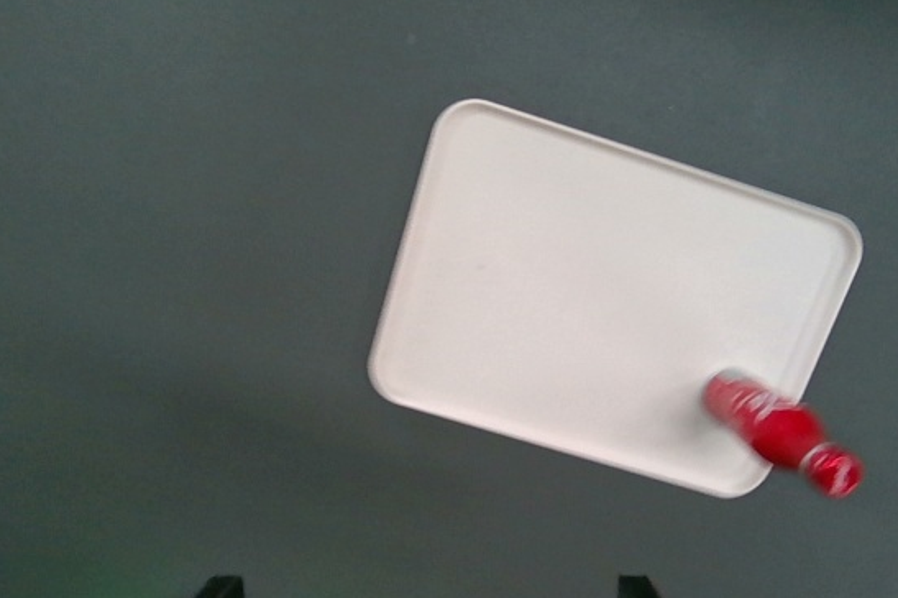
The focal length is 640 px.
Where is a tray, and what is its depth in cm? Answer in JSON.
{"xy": [590, 285], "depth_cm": 54.1}
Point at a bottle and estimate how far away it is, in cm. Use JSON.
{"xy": [780, 437], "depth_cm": 41.9}
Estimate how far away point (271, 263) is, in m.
0.530
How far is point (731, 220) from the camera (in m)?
0.525
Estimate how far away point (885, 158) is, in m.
0.513
